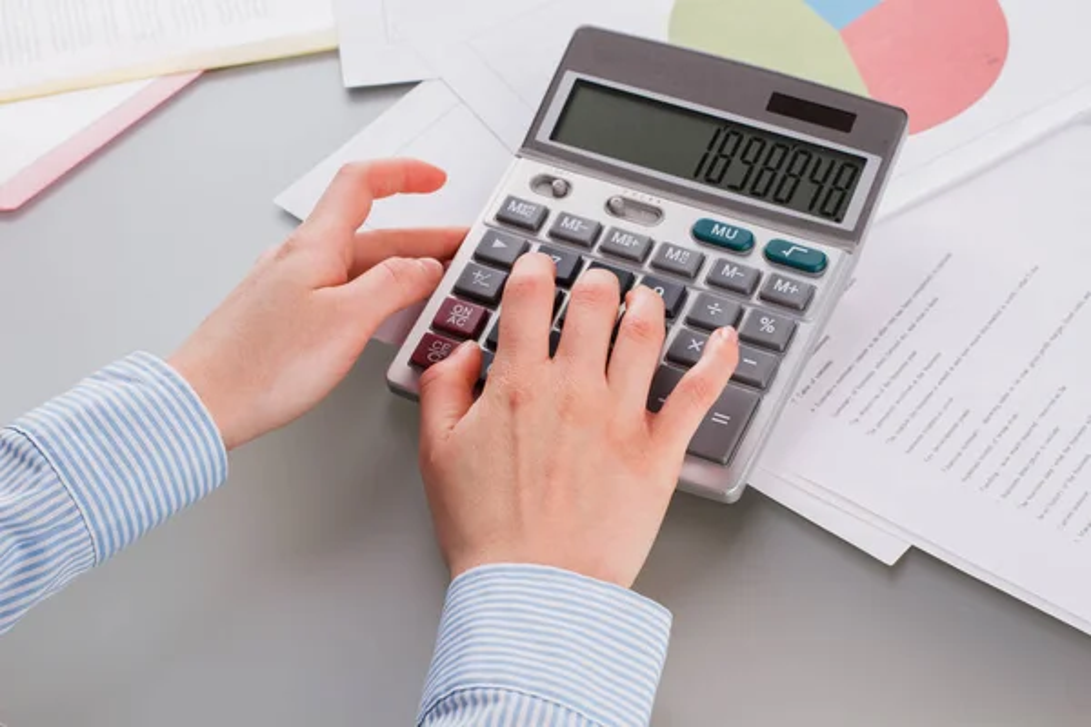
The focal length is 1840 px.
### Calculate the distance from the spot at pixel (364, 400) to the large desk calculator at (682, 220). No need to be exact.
Approx. 14 cm.

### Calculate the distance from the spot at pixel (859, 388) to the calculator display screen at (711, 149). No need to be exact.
Approx. 11 cm.

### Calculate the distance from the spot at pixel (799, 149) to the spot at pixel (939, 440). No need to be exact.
Approx. 13 cm.

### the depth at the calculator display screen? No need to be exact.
Approx. 72 cm.

